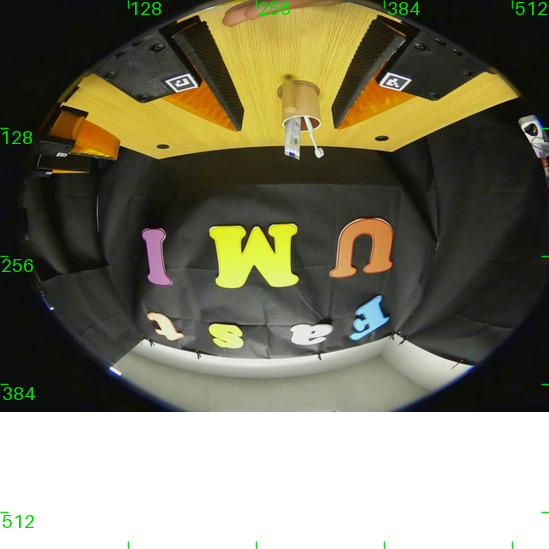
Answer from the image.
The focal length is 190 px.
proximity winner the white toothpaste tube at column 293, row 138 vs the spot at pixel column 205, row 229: the white toothpaste tube at column 293, row 138
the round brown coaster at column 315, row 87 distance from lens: 28 cm
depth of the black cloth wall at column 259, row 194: 67 cm
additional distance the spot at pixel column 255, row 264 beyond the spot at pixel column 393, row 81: 63 cm
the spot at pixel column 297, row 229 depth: 67 cm
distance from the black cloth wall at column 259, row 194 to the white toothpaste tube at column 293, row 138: 38 cm
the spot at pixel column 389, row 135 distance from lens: 48 cm
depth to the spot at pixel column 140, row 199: 67 cm
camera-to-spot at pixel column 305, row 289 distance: 68 cm
